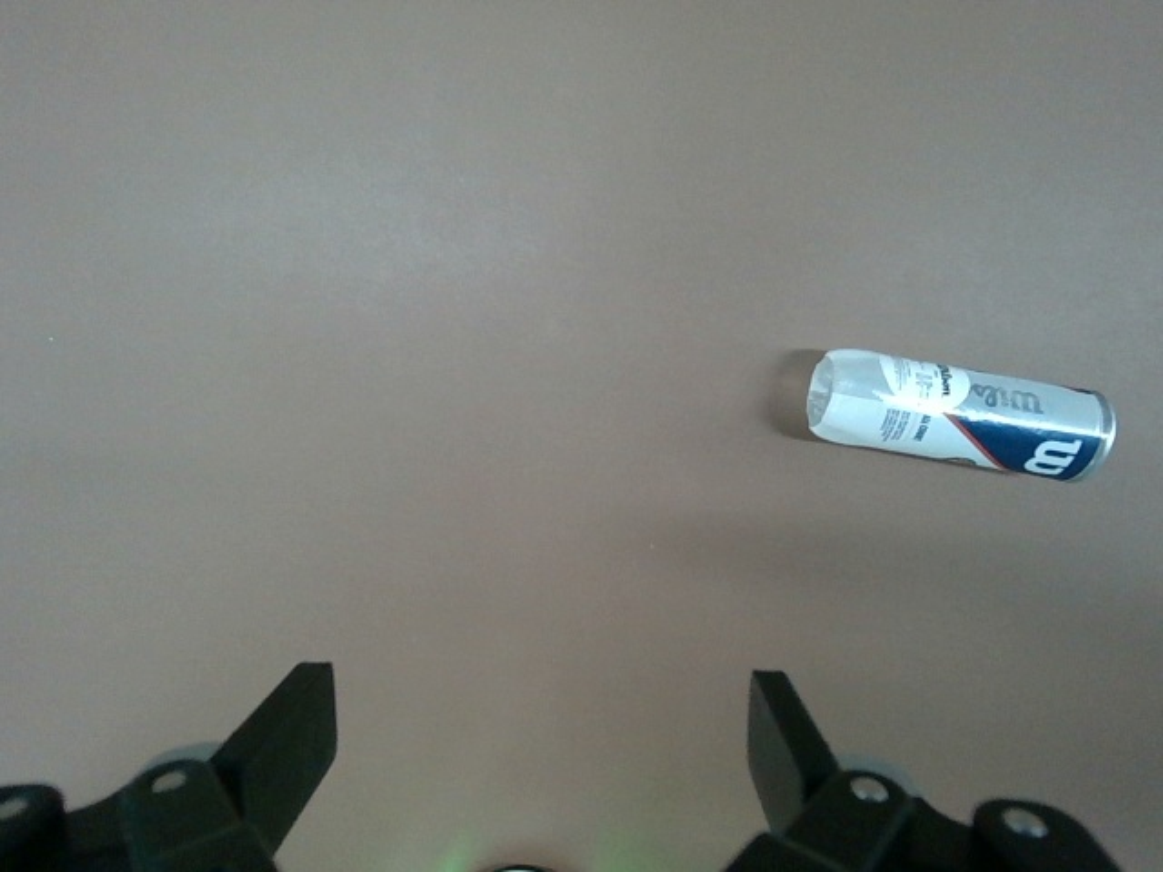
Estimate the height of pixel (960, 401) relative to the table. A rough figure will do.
7 cm.
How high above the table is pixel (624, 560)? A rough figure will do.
0 cm.
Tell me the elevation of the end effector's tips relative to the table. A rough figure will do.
45 cm.
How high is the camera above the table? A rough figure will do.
60 cm.
